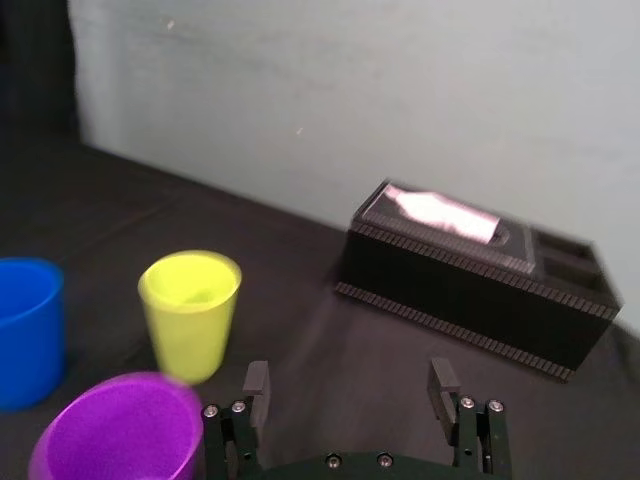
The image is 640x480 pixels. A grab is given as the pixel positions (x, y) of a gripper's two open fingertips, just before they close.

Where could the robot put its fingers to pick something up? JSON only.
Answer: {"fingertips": [[128, 314], [249, 310]]}

